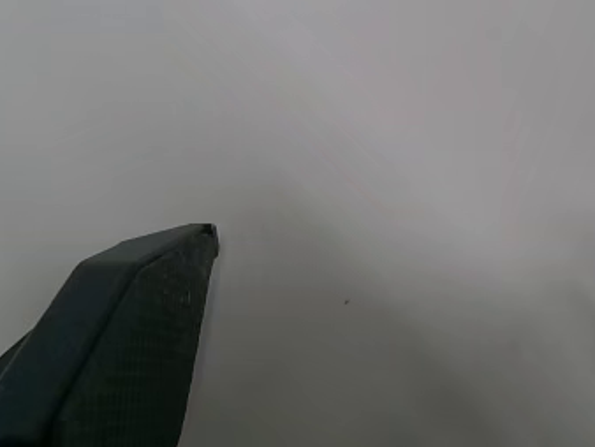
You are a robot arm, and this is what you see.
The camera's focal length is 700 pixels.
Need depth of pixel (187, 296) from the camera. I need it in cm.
Roughly 9.0 centimetres.
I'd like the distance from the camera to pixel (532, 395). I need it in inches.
About 4.0 inches from the camera.
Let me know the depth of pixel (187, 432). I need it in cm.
It's about 9.6 centimetres away.
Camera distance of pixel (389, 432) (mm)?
Roughly 98 millimetres.
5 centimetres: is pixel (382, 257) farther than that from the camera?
yes
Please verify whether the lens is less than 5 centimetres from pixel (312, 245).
no
